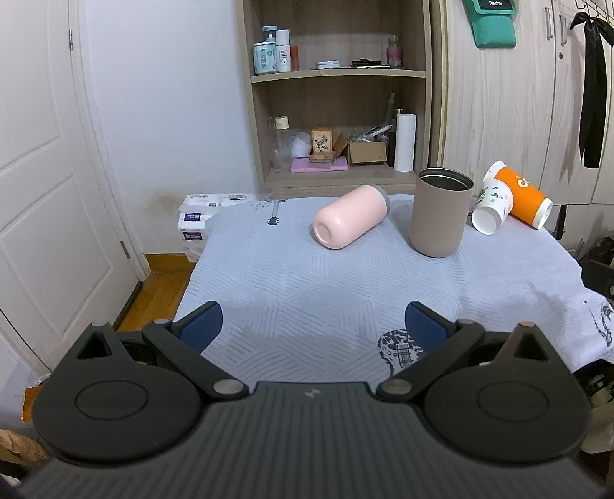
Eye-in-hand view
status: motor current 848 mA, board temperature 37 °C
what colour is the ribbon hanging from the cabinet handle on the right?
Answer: black
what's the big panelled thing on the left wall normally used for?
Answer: getting in and out of a room
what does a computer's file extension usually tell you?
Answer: the type of file
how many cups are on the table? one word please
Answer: four
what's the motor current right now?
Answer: the motor current is 848 mA.
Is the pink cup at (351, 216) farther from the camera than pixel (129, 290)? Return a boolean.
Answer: false
